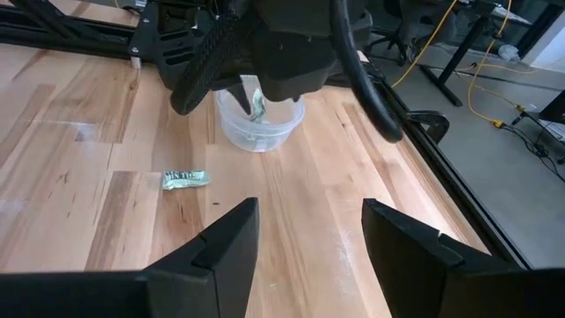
What's the depth to the point at (399, 18)? -> 302.8 cm.
Can you tell how far the point at (305, 120) is from the camera? -> 42.0 cm.
At what distance from the camera does the point at (140, 128) appear? -> 32.7 cm.
What's the z-distance of the point at (471, 177) from the camera? -> 191.4 cm.
How much extra depth does the point at (290, 128) have over the point at (180, 210)? -> 5.7 cm.
Depth to the point at (424, 29), please. -> 284.2 cm.
